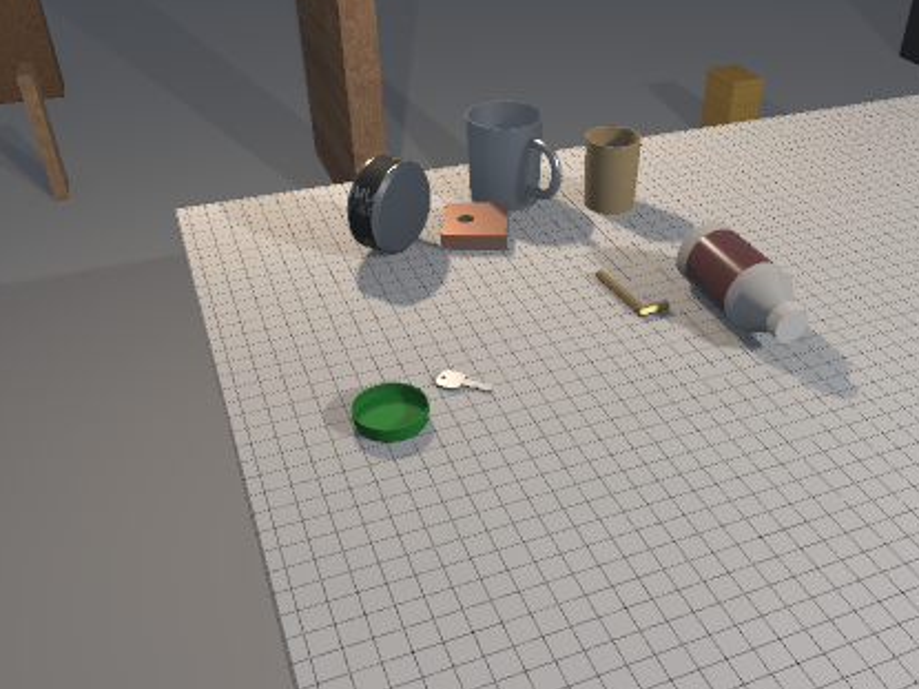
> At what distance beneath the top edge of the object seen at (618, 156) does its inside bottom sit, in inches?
approximately 2.7 inches
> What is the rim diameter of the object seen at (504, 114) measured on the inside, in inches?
approximately 2.9 inches
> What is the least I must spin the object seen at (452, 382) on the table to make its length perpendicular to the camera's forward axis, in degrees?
approximately 23 deg
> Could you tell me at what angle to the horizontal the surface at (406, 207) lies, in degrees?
approximately 90 deg
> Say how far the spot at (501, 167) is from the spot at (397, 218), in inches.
approximately 5.1 inches
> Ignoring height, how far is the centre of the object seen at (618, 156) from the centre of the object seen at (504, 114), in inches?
approximately 4.2 inches
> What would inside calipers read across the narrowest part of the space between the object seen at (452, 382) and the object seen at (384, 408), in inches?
approximately 0.8 inches
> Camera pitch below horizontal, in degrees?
approximately 35 deg
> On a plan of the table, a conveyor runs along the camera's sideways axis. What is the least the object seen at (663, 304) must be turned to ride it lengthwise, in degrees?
approximately 65 deg
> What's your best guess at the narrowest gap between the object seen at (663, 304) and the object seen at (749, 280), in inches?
approximately 1.1 inches
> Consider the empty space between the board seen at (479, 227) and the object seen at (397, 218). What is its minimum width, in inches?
approximately 0.6 inches
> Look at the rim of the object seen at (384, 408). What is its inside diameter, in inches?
approximately 2.0 inches
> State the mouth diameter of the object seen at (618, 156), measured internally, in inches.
approximately 2.0 inches
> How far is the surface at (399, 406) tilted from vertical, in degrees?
approximately 88 deg
